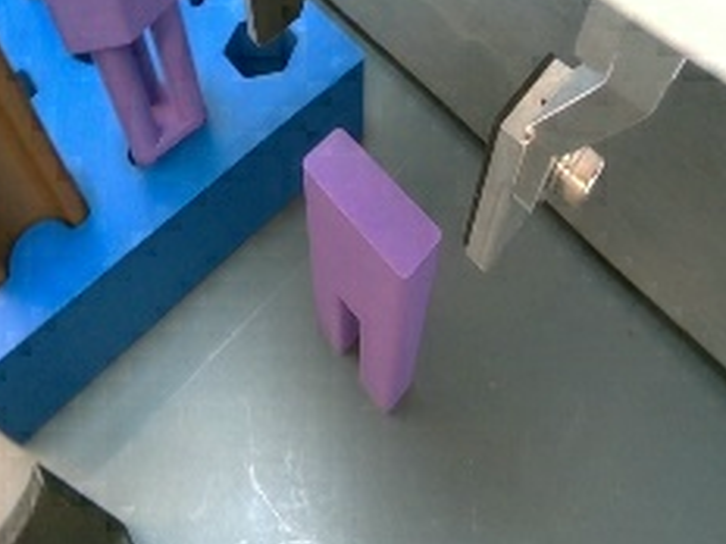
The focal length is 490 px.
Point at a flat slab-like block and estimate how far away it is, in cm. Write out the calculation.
Position in the image: (367, 270)
Endpoints: (367, 155), (389, 407)
Size in pixels = √((389 - 367)² + (407 - 155)²) = 253 px
Actual size ≈ 10.0 cm
Depth = focal length · actual size / size in pixels = 490 · 10.0 / 253 = 19.4 cm
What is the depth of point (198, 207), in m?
0.24
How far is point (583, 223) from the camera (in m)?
0.28
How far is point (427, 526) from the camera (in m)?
0.22
